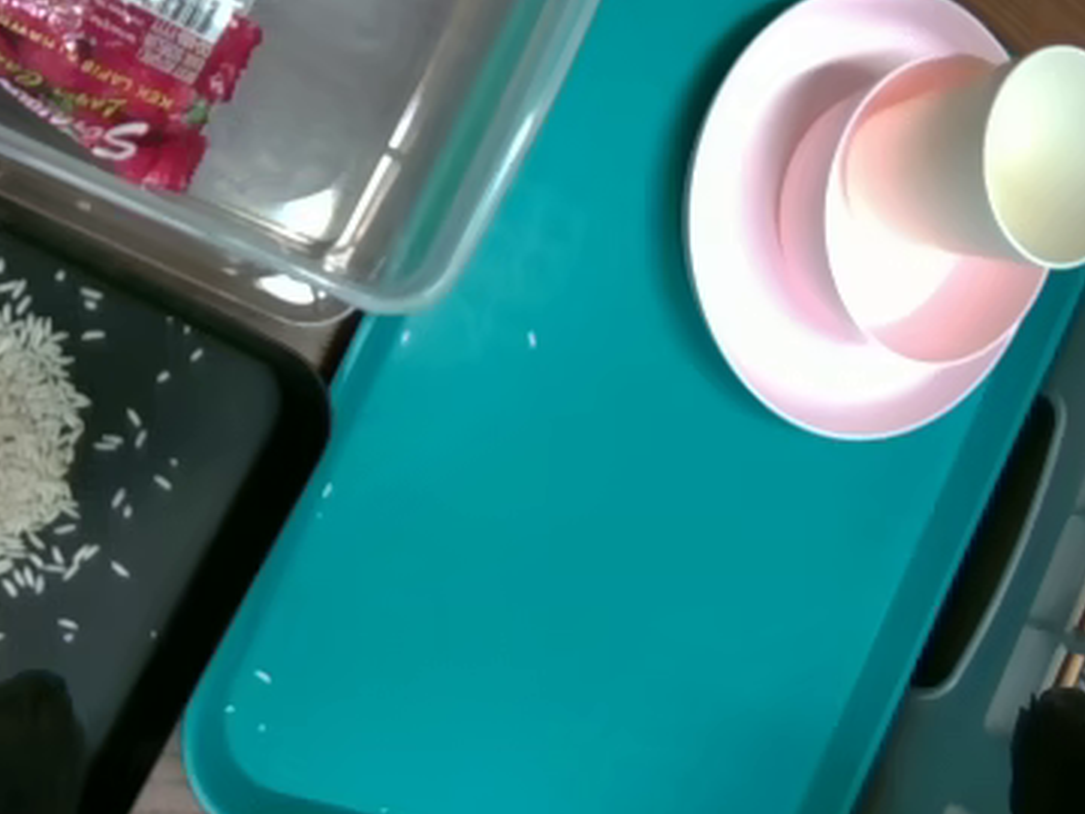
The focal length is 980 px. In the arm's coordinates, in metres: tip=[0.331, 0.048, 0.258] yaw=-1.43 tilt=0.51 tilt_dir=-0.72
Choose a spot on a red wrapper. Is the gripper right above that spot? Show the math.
Red wrapper: pixel (97, 16)
Going straight down, the gripper lands at: (247, 382)
Offset right in the image ≈ -0.041 m
Offset up in the image ≈ 0.107 m
Image right, in the arm's axes = (cos(yaw), sin(yaw)) = (cos(-1.43), sin(-1.43)) = (0.140, -0.990)
Image up, in the arm's axes = (-sin(yaw), cos(yaw)) = (0.990, 0.140)
Move = offset right * image right + offset up * image up = -0.041 * (0.140, -0.990) + 0.107 * (0.990, 0.140) = (0.100, 0.056) m
Target = tip + move = (0.331, 0.048) + (0.100, 0.056) = (0.431, 0.104) m
Distance to move = sqrt(0.100^2 + 0.056^2) = 0.115 m
Lined up (within 0.02 m)? 0.115 >= 0.02, so no
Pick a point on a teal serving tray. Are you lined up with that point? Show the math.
Teal serving tray: pixel (559, 676)
Going straight down, the gripper lands at: (247, 382)
Offset right in the image ≈ 0.118 m
Offset up in the image ≈ -0.127 m
Image right, in the arm's axes = (cos(yaw), sin(yaw)) = (cos(-1.43), sin(-1.43)) = (0.140, -0.990)
Image up, in the arm's axes = (-sin(yaw), cos(yaw)) = (0.990, 0.140)
Move = offset right * image right + offset up * image up = 0.118 * (0.140, -0.990) + (-0.127) * (0.990, 0.140) = (-0.109, -0.135) m
Target = tip + move = (0.331, 0.048) + (-0.109, -0.135) = (0.222, -0.087) m
Distance to move = sqrt((-0.109)^2 + (-0.135)^2) = 0.174 m
Lined up (within 0.02 m)? 0.174 >= 0.02, so no
